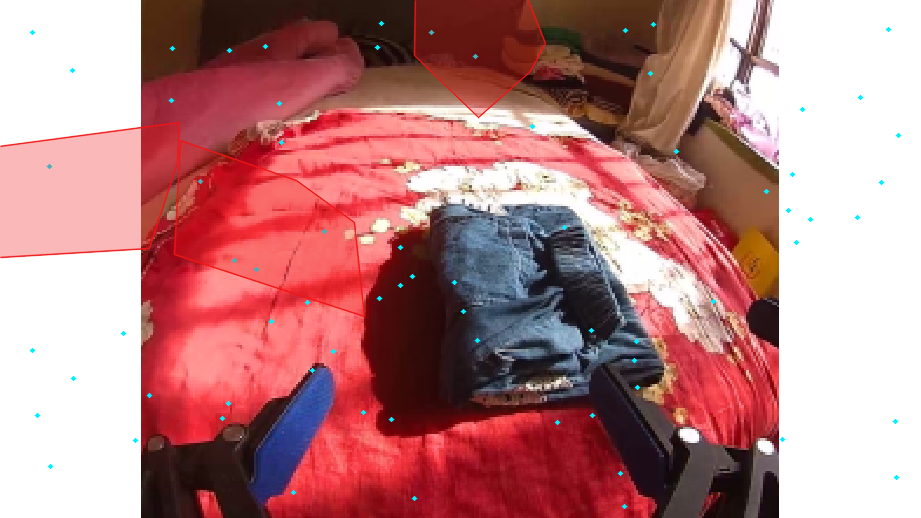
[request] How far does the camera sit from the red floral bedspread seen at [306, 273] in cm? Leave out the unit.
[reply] 26.1
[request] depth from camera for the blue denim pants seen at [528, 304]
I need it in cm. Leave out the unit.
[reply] 19.7
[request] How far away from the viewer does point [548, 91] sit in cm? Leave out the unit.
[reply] 148.9
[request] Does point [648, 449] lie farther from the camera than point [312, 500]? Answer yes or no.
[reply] No.
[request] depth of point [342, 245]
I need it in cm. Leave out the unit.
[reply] 29.4
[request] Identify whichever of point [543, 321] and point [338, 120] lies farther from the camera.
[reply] point [338, 120]
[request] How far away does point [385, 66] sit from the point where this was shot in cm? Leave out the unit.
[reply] 135.8
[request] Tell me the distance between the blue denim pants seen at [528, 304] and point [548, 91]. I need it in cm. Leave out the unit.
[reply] 165.0
